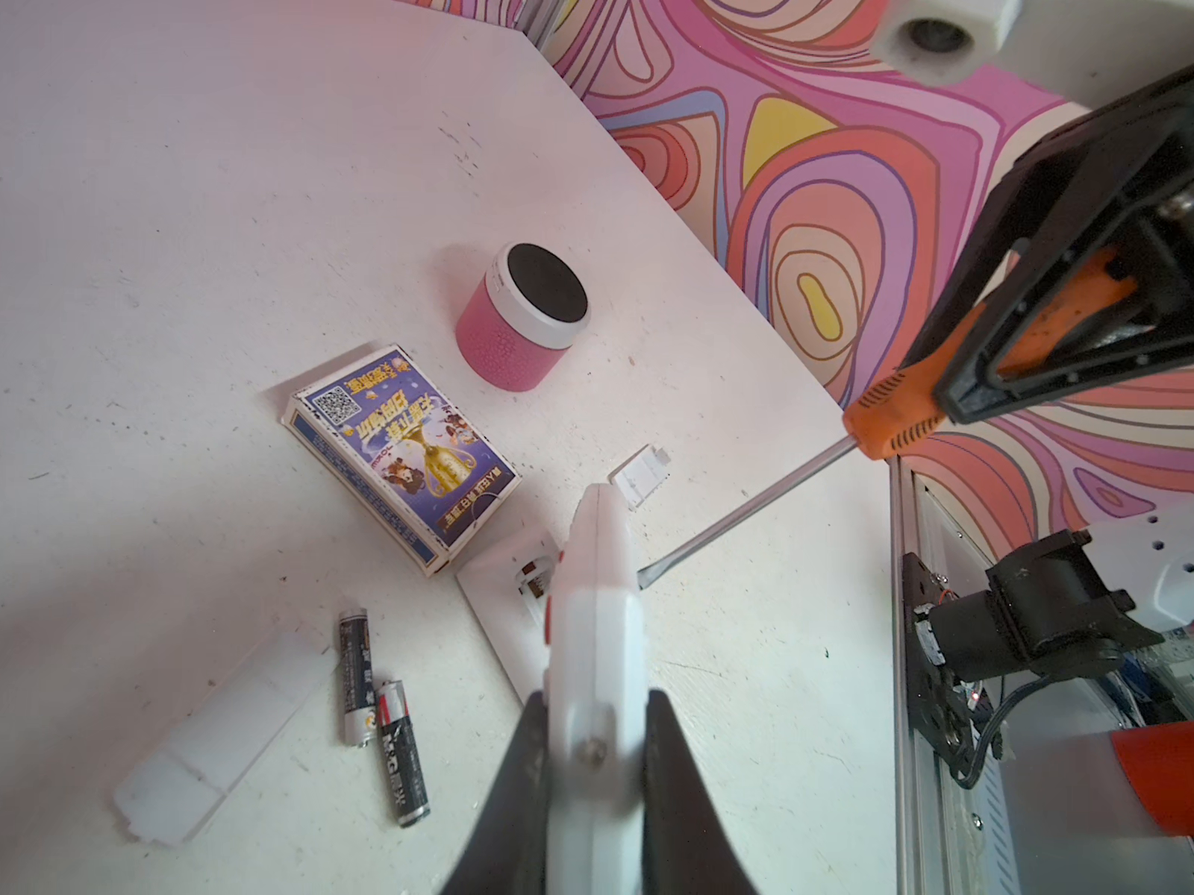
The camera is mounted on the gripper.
- For the white cover and the pink speaker, whose distance to the camera is larger?
= pink speaker
- The white cover: how wide? Give it in cm. Just the number.
= 2.3
- How far does the white cover near (x=228, y=737) sit from the pink speaker near (x=523, y=325)? Give it in cm. Just the number.
= 19.6
